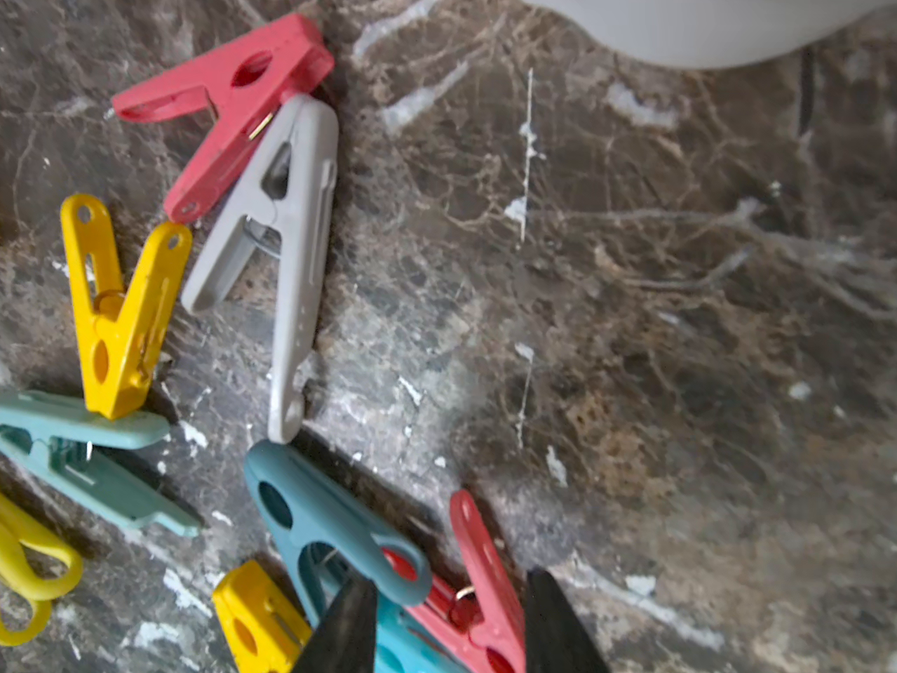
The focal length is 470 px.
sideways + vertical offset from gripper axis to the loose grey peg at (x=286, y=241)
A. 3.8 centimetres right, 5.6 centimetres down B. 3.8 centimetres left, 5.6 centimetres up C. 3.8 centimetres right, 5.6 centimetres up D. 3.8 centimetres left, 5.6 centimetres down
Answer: B
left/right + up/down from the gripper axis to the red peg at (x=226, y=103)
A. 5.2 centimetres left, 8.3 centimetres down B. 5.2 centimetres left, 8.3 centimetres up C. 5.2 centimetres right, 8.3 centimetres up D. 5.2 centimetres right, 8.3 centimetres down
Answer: B
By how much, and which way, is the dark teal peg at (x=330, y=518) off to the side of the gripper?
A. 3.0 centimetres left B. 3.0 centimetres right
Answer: A
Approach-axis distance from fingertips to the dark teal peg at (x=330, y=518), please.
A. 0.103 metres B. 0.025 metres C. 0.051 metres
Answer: B
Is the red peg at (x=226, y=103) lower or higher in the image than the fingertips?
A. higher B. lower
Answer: A
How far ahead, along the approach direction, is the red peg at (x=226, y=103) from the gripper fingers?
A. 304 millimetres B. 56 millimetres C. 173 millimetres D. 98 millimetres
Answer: B
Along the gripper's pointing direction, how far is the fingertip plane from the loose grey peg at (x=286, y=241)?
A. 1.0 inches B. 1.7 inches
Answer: B
